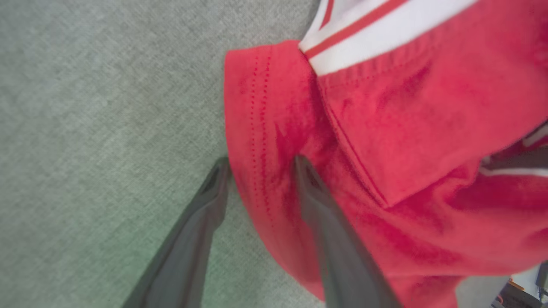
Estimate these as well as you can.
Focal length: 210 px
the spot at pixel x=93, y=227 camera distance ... 0.083 m
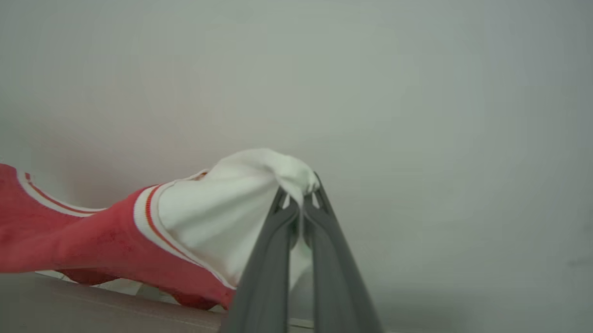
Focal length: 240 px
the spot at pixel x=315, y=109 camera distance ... 0.232 m
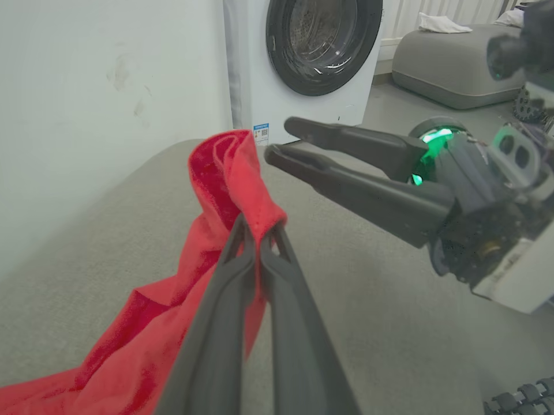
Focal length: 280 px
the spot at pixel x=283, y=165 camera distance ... 0.210 m
